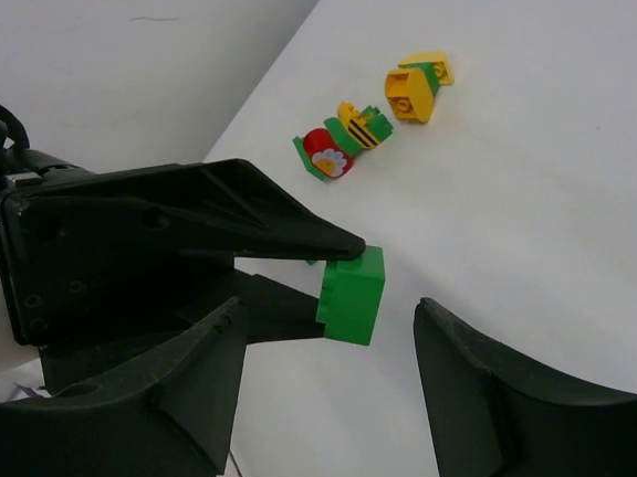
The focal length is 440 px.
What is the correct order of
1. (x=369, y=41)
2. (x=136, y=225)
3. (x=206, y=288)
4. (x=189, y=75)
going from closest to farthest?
(x=136, y=225) → (x=206, y=288) → (x=369, y=41) → (x=189, y=75)

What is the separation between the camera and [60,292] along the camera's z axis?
0.17m

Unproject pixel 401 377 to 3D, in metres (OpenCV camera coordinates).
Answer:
(0.081, 0.134, 0.414)

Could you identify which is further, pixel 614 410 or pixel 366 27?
pixel 366 27

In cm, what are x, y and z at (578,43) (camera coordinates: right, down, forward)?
(25.9, -19.4, 41.8)

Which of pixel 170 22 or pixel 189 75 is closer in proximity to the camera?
pixel 170 22

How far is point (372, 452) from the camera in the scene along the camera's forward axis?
15.99 inches

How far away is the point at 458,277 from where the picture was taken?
1.357ft

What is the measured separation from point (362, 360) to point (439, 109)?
0.970ft

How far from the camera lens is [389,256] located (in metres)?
0.47

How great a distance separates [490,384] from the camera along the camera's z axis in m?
0.08

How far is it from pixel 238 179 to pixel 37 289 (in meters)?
0.09

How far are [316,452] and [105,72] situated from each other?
0.64 metres

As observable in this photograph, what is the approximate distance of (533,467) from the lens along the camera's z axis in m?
0.06

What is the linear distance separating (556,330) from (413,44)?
1.314ft

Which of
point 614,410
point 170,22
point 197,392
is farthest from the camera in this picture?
point 170,22

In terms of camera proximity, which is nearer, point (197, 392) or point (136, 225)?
point (197, 392)

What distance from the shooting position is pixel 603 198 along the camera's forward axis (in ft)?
1.17

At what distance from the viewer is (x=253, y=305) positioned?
0.20 metres

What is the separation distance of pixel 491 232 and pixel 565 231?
0.06 meters

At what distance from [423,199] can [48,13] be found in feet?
1.92

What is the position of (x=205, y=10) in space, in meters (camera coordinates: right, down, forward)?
(-0.186, -0.375, 0.717)

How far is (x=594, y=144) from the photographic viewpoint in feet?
1.23
